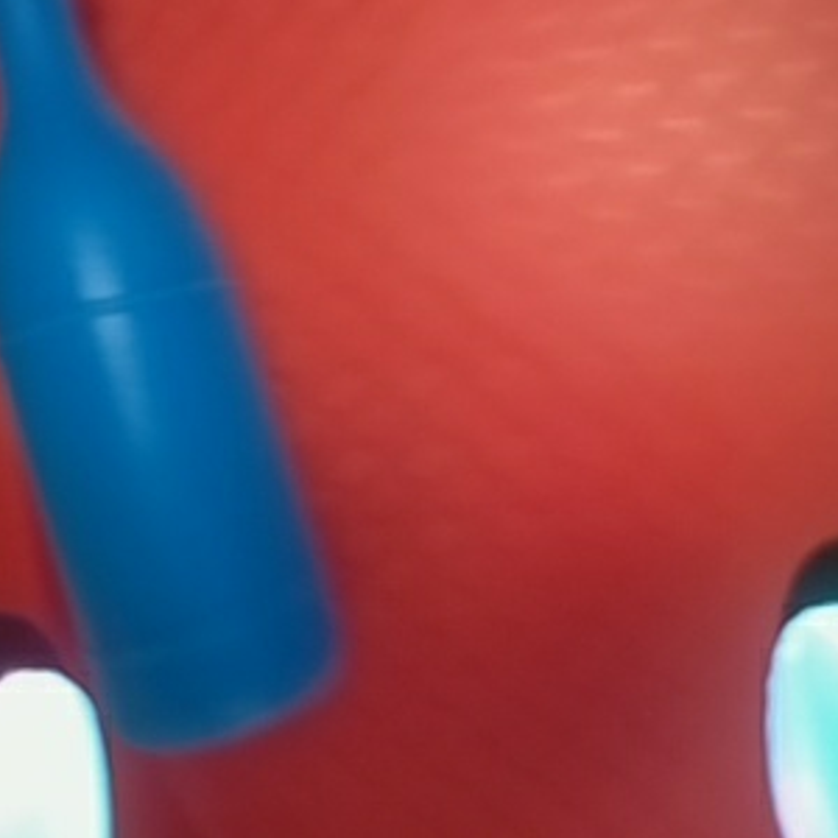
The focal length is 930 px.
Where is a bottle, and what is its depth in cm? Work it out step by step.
Pixel: (129, 406)
Edge pixels: (1, 362), (231, 291)
Apparent size = sqrt((231 - 1)^2 + (362 - 291)^2) = 241 px
Real size: about 3.1 cm
Distance from the camera = focal length * real size / apparent size = 930 * 3.1 / 241 = 12.0 cm
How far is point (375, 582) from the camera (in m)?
0.140
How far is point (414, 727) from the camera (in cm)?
14.1
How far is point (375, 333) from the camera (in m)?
0.139
